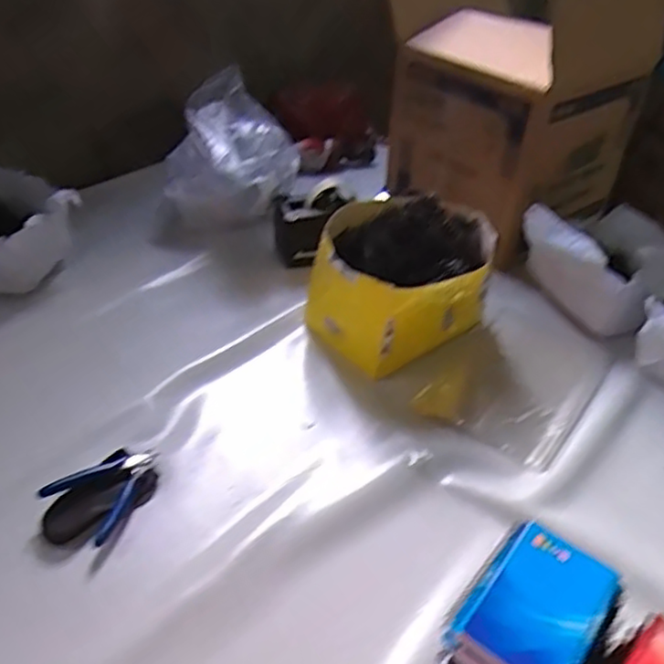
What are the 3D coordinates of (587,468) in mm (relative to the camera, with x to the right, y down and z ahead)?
(283, 150, 734)

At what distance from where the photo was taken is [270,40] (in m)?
1.36

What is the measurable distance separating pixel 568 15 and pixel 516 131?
155mm

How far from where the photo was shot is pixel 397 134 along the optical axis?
1.08 meters

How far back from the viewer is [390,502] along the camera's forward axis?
2.246ft

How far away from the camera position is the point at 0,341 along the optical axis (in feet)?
2.85

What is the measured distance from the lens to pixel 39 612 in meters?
0.58

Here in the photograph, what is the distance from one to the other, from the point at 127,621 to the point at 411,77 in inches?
32.67

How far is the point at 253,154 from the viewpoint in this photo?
933 mm

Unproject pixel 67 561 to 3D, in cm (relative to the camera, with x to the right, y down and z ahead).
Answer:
(-24.7, 21.3, 61.3)

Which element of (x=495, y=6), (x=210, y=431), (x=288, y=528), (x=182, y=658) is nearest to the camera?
(x=182, y=658)

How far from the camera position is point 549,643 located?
50.8 cm

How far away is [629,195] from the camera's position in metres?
1.83

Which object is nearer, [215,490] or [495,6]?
[215,490]

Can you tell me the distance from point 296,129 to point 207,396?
66.8 cm

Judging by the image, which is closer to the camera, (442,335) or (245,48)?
(442,335)

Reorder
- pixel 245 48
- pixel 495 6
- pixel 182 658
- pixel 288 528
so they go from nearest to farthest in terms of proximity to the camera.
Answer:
pixel 182 658, pixel 288 528, pixel 495 6, pixel 245 48

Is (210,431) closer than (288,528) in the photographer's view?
No

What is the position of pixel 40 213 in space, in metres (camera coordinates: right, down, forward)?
(-0.409, -0.167, 0.902)

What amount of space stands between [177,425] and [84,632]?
23.6 centimetres

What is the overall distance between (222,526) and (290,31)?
113.2 centimetres

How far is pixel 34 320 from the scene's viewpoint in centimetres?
89.1

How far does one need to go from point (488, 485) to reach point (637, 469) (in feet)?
0.58
